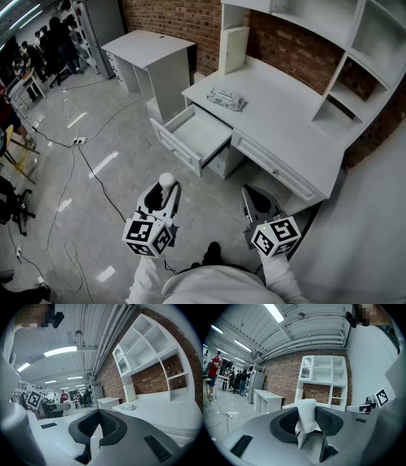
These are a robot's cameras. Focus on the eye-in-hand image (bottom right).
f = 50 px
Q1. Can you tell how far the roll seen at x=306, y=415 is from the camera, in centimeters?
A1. 8.4

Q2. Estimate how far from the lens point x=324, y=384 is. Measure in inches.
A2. 40.5

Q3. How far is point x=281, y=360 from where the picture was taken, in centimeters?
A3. 180.2

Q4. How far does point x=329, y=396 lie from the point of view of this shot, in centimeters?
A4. 86.6

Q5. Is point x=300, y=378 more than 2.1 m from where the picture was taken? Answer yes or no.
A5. no

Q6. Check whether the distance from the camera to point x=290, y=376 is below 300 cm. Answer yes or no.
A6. yes

